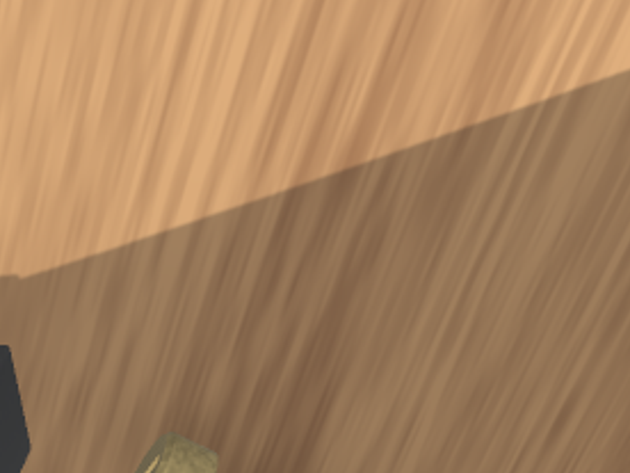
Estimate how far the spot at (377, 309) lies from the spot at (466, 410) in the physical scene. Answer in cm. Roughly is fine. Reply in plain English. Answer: Roughly 2 centimetres in a straight line.
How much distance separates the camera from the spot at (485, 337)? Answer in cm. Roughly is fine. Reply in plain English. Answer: The spot at (485, 337) sits about 14 centimetres away.
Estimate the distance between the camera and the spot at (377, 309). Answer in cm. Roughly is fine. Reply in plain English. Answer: I'd say 14 centimetres.
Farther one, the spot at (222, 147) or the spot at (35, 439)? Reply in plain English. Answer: I'd go with the spot at (35, 439).
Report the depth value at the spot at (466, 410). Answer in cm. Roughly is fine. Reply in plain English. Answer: That's 15 centimetres.
